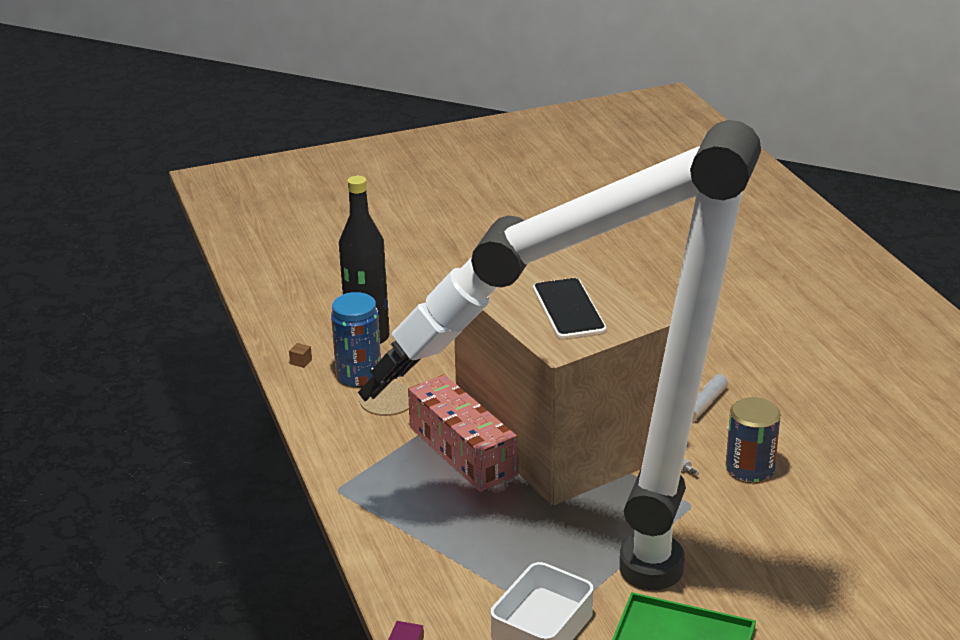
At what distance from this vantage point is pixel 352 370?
2482 mm

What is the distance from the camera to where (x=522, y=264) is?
195.1 cm

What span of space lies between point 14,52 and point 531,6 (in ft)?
6.69

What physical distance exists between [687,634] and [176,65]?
3983mm

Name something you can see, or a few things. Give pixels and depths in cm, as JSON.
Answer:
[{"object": "phone", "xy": [569, 308], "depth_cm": 222.2}, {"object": "can", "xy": [752, 439], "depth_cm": 222.5}]

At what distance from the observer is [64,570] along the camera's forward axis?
320.0 cm

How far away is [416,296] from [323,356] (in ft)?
0.80

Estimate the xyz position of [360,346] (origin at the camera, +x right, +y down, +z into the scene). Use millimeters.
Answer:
(-193, 43, 2458)

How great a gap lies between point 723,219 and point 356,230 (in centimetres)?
88.2

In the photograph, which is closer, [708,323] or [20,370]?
[708,323]

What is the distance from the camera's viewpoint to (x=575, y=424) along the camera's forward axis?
7.154ft

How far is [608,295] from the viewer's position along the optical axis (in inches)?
89.23

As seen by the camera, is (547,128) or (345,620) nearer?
(345,620)

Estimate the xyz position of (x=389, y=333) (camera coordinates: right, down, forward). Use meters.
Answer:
(-0.157, 0.023, 2.635)

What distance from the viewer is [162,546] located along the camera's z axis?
3.26 m

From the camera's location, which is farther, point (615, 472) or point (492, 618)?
point (615, 472)

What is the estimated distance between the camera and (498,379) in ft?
7.43

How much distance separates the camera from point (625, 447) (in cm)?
226.2
